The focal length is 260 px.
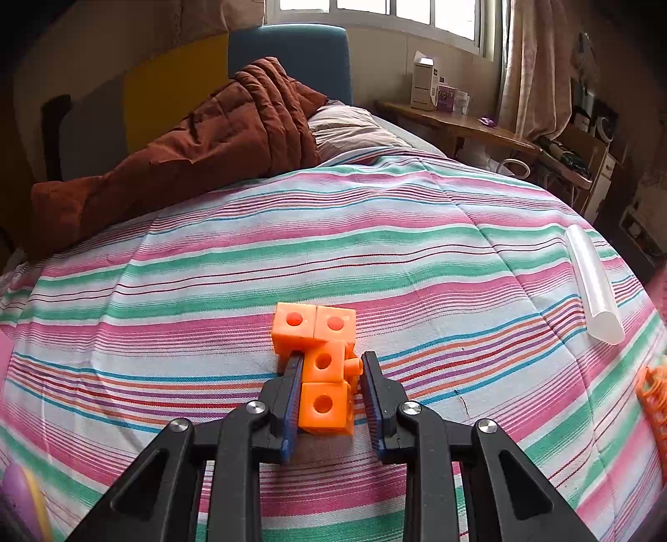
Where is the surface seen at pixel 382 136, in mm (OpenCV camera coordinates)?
(84, -258, 365)

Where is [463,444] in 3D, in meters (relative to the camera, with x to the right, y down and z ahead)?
(0.042, 0.049, 0.063)

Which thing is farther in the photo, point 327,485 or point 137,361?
point 137,361

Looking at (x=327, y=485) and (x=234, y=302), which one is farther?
(x=234, y=302)

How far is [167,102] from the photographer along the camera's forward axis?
0.497 m

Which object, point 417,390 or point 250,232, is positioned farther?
point 250,232

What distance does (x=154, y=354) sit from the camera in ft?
0.415

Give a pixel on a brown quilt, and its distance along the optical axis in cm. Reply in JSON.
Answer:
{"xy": [188, 146], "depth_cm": 24.1}

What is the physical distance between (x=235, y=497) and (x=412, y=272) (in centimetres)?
16.3

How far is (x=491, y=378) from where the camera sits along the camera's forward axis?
117mm

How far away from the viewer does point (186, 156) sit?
9.34 inches

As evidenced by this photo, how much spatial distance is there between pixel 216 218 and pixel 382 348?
0.185 metres

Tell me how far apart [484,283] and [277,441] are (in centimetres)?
17.2

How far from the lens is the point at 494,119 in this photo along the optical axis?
3.127 feet

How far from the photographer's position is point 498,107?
0.889m

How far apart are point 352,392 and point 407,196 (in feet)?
0.678

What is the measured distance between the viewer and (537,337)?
132mm

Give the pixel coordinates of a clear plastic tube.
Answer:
(594, 288)

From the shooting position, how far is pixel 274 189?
24.1cm
